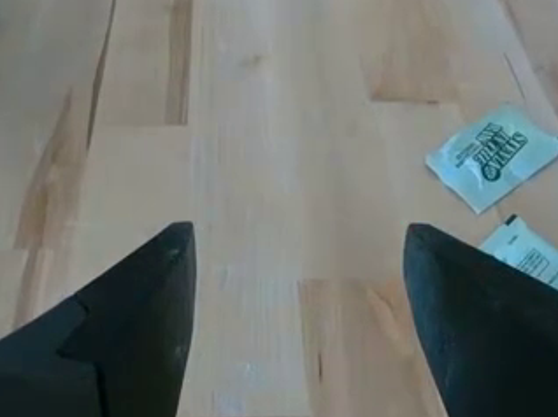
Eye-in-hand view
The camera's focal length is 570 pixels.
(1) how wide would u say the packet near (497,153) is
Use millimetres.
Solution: 34 mm
